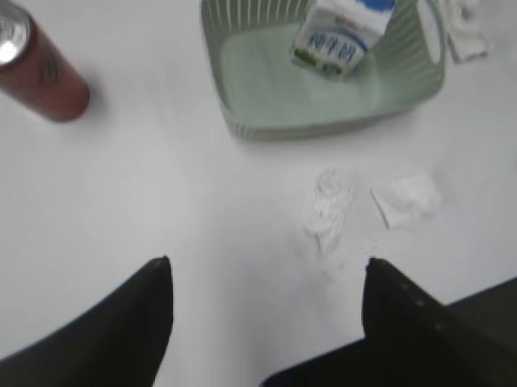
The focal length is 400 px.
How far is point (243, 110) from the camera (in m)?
0.414
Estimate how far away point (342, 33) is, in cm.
35.0
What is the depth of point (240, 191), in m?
0.401
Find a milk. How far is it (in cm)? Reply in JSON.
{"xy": [339, 36], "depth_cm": 35.6}
